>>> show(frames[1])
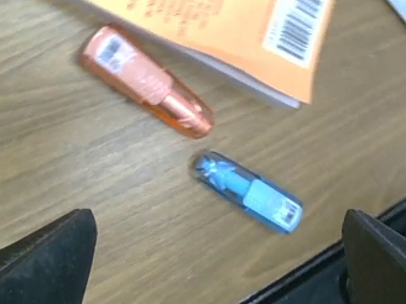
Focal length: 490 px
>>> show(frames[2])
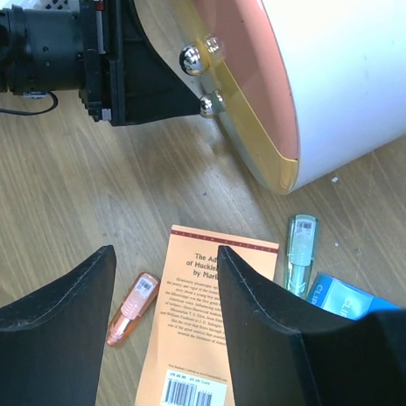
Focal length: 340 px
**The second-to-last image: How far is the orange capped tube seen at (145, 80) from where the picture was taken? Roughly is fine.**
The depth of the orange capped tube seen at (145, 80) is 0.26 m.

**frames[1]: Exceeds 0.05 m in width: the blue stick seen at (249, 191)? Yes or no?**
no

